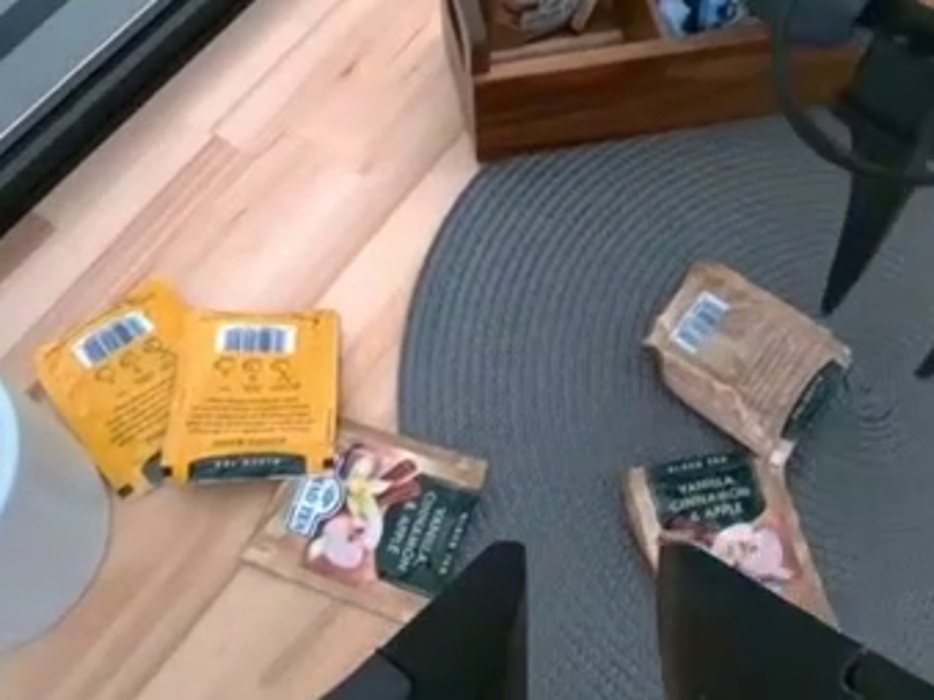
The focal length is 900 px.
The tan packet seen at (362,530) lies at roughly 0.333 m from the camera.
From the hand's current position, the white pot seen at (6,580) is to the left.
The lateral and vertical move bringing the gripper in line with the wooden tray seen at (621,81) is 0.033 m right and 0.066 m up.
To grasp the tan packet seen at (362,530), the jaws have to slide left.
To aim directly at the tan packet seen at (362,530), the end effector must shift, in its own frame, down.
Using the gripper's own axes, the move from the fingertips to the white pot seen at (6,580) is 0.171 m left, 0.084 m down and 0.150 m forward.
